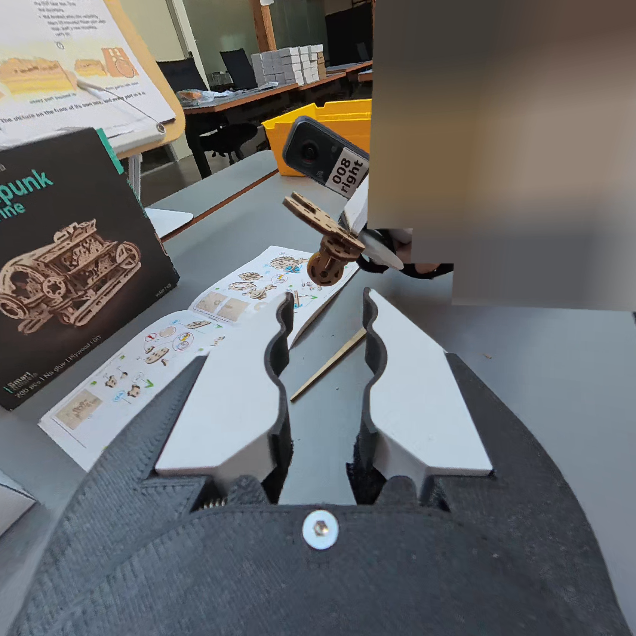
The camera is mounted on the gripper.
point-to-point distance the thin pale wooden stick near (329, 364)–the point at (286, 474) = 4 in
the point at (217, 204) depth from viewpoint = 23 in
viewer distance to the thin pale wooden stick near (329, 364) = 10 in
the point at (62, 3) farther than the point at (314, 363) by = 5 in
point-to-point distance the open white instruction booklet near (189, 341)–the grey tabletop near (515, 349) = 11 in
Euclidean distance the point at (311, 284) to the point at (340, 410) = 6 in
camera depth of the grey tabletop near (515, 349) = 9 in
